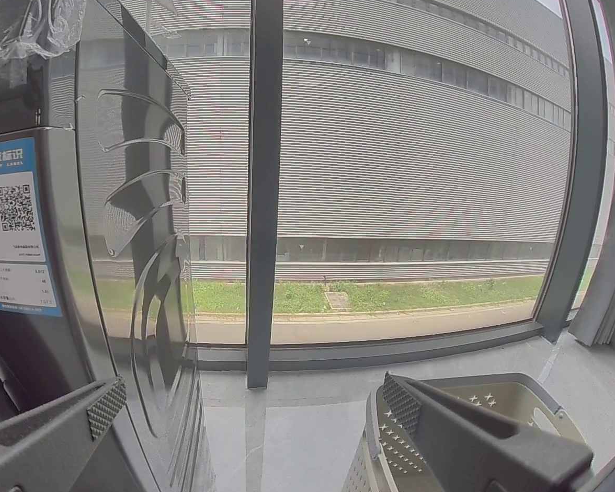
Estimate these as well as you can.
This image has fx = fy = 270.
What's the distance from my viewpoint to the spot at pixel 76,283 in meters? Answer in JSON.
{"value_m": 0.128}
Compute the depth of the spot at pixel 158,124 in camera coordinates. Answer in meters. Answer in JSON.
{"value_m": 0.282}
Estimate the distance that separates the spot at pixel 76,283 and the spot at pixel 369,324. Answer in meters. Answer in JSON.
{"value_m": 1.023}
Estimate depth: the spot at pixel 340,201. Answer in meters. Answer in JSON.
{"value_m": 0.854}
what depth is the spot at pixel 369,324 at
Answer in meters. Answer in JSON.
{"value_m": 1.034}
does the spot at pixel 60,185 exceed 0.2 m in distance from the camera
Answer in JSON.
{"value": false}
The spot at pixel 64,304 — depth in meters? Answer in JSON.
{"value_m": 0.122}
